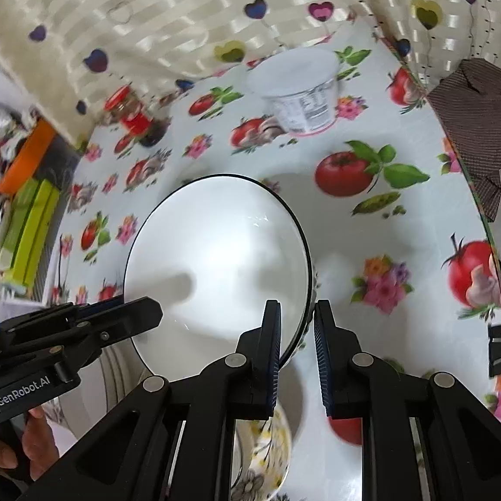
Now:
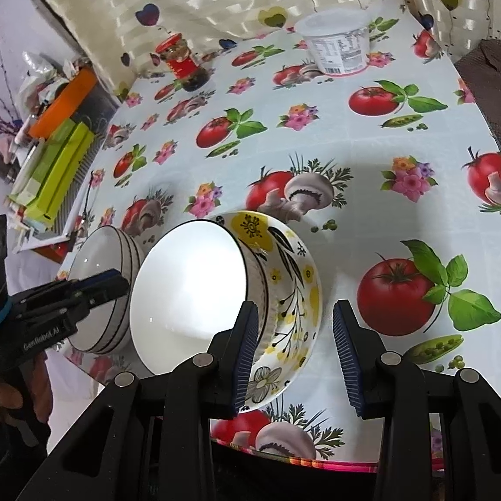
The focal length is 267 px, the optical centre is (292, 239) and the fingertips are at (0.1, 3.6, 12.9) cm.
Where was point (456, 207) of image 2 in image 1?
[431, 318]
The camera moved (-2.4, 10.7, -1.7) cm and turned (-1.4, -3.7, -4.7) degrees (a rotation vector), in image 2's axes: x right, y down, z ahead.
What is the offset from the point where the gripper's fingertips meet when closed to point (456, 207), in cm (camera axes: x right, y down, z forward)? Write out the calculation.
Same point in image 1: (431, 318)
Lens distortion: too large to triangulate
Depth ≈ 22.1 cm
Right of the camera ≈ 15.7 cm
Down from the camera ≈ -3.1 cm
From the fingertips = (right, down, depth) − fingertips = (15.7, -3.1, 22.1) − (0.1, 3.6, 12.9) = (15.6, -6.7, 9.2) cm
Is that point where the fingertips would close? no
